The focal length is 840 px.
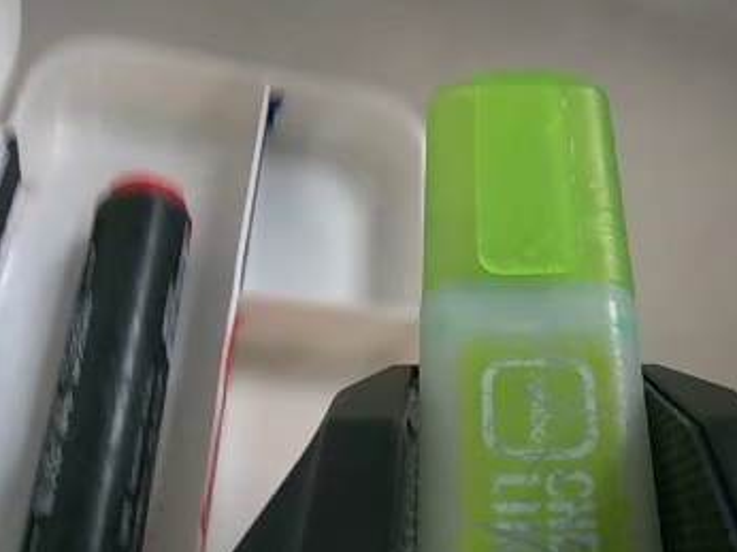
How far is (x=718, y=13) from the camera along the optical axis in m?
0.272

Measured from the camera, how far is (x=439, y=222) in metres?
0.099

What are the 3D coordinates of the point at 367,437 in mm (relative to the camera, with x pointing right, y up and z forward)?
(0, -15, 76)

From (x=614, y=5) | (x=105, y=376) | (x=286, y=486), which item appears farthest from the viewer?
(x=614, y=5)

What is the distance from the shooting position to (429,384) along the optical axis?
8.8 centimetres

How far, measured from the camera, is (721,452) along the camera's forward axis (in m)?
0.069

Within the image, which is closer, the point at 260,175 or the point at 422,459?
the point at 422,459

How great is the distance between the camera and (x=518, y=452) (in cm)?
8.0

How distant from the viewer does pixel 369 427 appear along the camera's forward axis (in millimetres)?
77

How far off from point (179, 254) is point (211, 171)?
2.6 centimetres

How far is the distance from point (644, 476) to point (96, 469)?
103 millimetres

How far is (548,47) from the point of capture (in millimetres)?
246

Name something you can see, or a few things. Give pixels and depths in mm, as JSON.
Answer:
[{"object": "green marker", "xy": [537, 514], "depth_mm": 76}]

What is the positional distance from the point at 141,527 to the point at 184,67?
110mm

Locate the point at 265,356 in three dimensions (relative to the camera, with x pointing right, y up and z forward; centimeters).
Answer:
(-2.1, -1.7, 17.6)

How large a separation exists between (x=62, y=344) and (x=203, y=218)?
0.039m

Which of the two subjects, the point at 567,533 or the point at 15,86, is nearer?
the point at 567,533

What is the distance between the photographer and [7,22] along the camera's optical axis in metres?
0.211
